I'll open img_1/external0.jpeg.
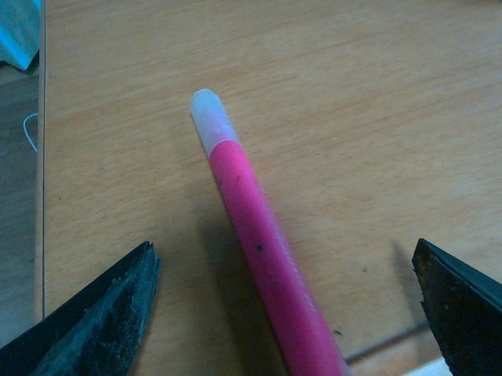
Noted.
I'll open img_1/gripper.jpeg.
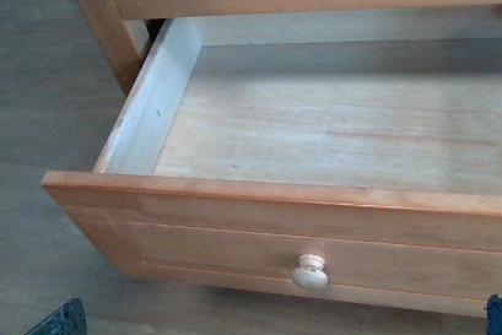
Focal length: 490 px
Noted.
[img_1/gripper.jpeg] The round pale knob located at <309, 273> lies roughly 23.1 cm from the fingertips.
